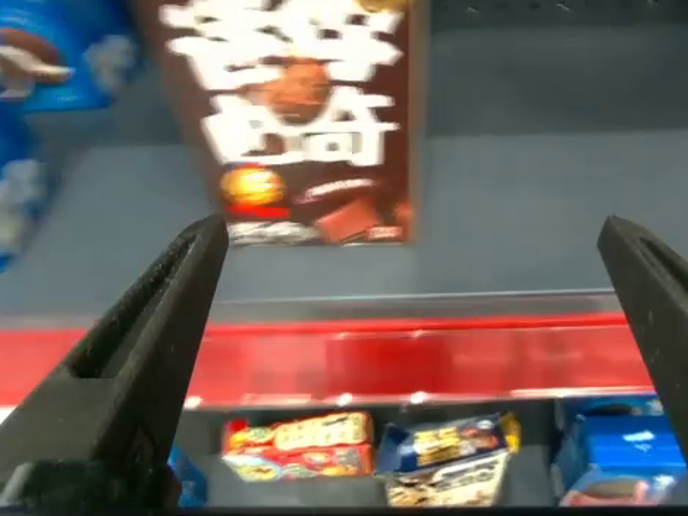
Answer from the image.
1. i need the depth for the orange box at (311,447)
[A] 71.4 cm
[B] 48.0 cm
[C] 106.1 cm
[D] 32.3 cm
B
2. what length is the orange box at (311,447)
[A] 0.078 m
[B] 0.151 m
B
